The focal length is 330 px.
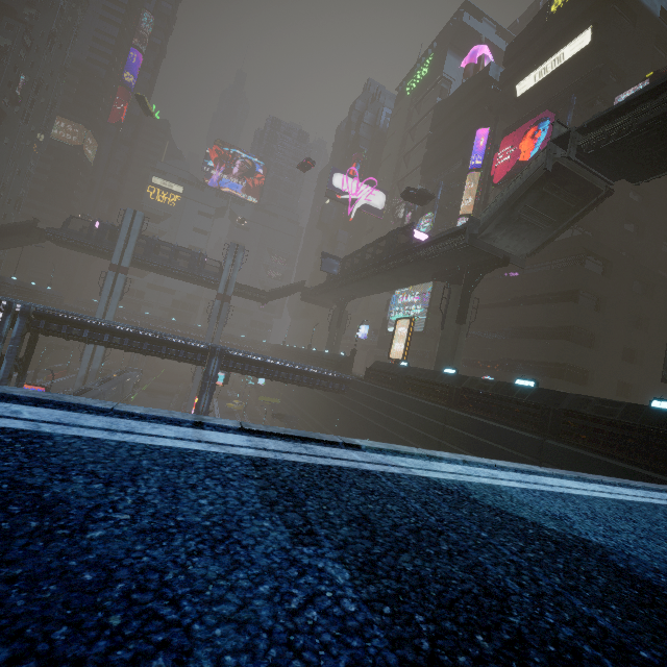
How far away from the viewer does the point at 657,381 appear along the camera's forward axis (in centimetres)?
2942

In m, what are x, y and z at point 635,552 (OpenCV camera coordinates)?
(2.44, 1.77, 2.70)

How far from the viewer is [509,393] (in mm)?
16812

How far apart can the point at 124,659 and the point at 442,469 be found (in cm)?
362

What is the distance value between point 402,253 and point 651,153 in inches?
663

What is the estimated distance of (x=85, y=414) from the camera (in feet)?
9.89

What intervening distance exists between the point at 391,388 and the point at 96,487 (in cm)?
2558

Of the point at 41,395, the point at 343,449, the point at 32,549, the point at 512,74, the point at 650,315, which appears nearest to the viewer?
the point at 32,549

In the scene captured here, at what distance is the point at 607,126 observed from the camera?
51.3 feet

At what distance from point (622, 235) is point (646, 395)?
1427 centimetres

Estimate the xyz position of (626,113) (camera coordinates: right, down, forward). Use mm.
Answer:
(13154, -9883, 14953)

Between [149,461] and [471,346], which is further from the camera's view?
[471,346]

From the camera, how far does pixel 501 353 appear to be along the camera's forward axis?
98.9 feet

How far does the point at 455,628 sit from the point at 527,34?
54606 millimetres

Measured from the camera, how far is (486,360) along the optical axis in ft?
108

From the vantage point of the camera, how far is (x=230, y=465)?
253cm

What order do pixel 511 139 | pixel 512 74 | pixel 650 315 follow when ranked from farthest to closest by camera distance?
pixel 512 74, pixel 511 139, pixel 650 315

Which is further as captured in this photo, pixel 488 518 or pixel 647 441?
pixel 647 441

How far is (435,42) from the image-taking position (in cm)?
7094

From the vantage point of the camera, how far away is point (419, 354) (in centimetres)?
4369

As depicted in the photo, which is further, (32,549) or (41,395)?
(41,395)

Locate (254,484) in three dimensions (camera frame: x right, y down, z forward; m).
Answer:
(-0.54, 1.04, 2.30)

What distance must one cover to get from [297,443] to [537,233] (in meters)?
24.5
